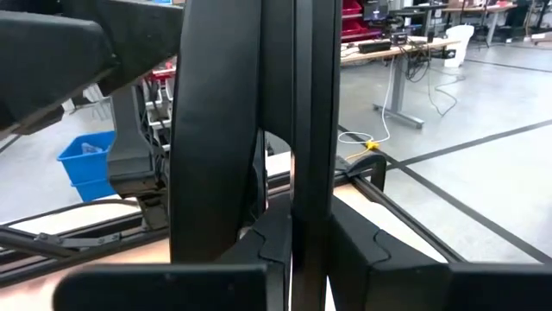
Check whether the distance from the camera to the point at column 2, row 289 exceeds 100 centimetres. no
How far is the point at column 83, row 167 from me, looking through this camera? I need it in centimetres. Close to 183.0 centimetres.
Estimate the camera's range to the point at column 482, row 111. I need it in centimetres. 298.3 centimetres or so.
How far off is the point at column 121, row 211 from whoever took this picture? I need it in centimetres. Roughly 52.3 centimetres.
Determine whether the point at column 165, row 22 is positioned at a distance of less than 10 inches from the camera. yes
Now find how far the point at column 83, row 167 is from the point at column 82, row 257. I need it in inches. About 67.7 inches apart.
